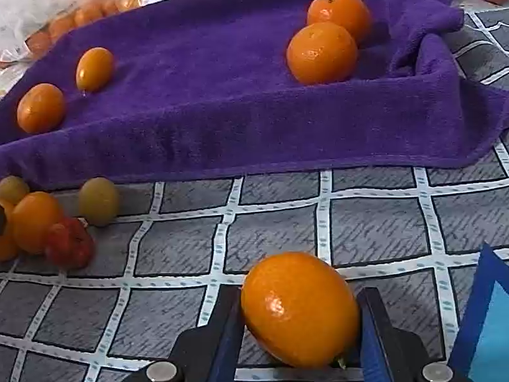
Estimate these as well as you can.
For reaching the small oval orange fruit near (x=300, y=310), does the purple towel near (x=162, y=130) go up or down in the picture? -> down
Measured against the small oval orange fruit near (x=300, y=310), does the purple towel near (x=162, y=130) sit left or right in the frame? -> left
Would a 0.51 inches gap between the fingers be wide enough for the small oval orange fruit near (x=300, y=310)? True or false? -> False
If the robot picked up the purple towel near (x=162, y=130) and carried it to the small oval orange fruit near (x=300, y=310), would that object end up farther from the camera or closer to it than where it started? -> closer
